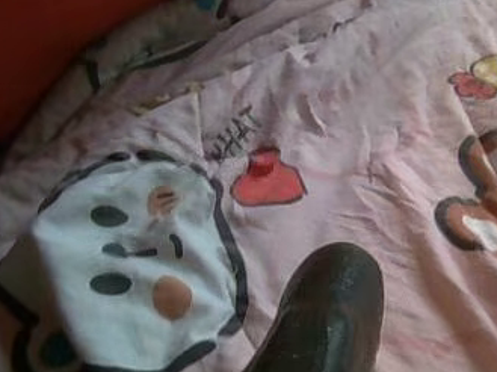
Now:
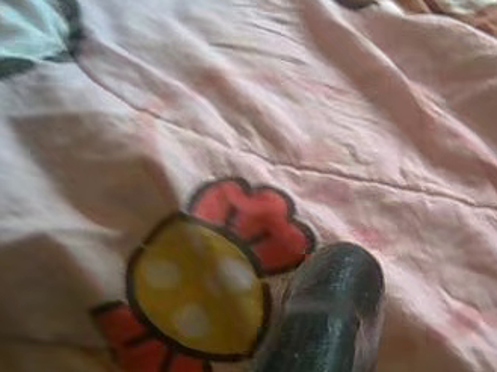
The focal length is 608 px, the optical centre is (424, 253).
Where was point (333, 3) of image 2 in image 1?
[444, 244]
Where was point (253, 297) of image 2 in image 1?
out of view
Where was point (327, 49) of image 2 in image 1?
[437, 299]
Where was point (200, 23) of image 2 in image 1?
hidden
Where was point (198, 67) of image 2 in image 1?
hidden
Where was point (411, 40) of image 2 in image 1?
out of view
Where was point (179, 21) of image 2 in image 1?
hidden
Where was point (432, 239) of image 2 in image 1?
out of view
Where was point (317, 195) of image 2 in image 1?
out of view
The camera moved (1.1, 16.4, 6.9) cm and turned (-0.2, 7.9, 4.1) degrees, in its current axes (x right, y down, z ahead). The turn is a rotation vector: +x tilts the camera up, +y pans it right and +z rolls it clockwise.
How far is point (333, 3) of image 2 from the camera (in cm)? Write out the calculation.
Same point in image 1: (444, 244)
Lens distortion: small
Corrected for the turn = (444, 244) rotated by (0.2, -7.9, -4.1) degrees = (359, 243)
Disparity in y = 243 - 3 = 240 px
Pixels from centre = 243 - 253 = -10 px
Depth = (focal length · move down - pixels from centre · move ahead) / disparity = (608 · 16.4 - (-10) · 6.9) / 240 = (9971.2 - (-69)) / 240 = 10040.2 / 240 = 41.8 cm
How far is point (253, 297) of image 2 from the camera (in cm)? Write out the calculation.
Same point in image 1: out of view, so can't triangulate
Depth ≈ 26.1 cm
